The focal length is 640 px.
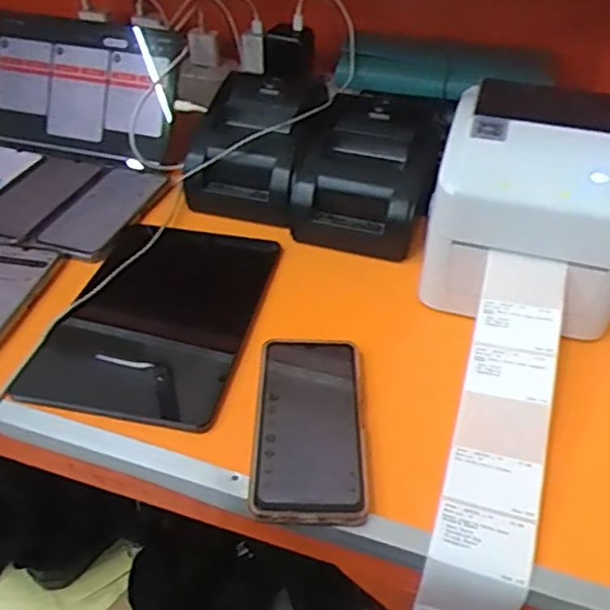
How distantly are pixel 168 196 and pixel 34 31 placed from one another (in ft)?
1.001

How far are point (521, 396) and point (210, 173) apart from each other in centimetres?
40.3

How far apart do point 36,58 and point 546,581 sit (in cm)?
86.2

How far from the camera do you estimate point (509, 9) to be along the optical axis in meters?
1.191

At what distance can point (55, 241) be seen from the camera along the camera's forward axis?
0.669 meters

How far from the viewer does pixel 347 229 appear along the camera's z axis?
0.655 metres

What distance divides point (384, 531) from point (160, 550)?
0.618 metres

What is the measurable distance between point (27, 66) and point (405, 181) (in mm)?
538

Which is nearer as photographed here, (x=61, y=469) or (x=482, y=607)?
(x=482, y=607)

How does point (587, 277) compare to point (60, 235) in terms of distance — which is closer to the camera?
point (587, 277)

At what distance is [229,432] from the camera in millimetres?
499

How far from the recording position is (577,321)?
1.798ft

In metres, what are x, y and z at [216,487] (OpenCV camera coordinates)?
(-0.062, 0.128, 0.449)

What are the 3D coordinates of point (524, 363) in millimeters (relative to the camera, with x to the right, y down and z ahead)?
(166, 44, 483)

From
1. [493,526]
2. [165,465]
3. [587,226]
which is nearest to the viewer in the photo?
[493,526]

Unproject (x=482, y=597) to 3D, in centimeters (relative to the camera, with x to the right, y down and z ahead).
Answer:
(11.3, 18.7, 40.8)

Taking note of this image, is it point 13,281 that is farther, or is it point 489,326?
point 13,281

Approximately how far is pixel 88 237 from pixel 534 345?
1.497 feet

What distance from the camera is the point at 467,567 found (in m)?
0.405

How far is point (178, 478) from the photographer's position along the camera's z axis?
0.456 metres

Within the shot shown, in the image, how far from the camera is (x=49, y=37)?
0.813 meters

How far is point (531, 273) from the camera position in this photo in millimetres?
532

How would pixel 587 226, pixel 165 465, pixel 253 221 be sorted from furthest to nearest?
pixel 253 221 → pixel 587 226 → pixel 165 465
